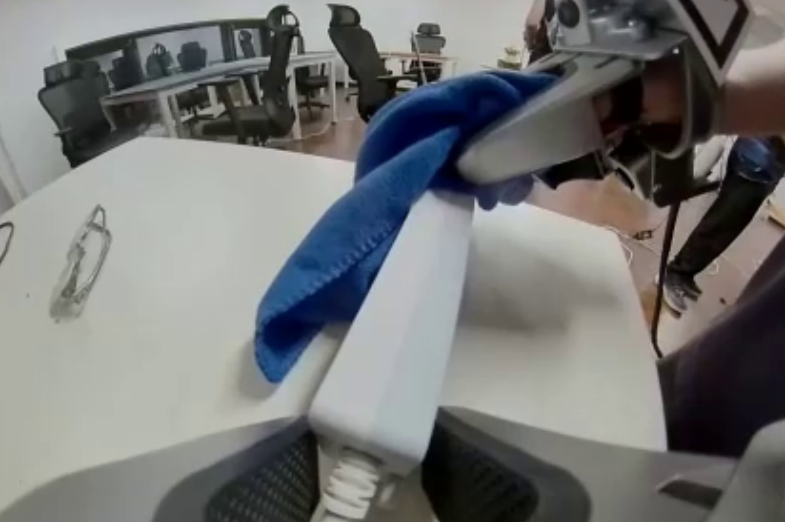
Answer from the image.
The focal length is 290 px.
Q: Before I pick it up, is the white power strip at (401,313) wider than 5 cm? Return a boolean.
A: False
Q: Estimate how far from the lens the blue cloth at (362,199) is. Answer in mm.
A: Approx. 130 mm
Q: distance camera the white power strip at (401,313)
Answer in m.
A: Approx. 0.10 m
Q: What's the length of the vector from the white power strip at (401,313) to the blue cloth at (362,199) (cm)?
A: Approx. 6 cm
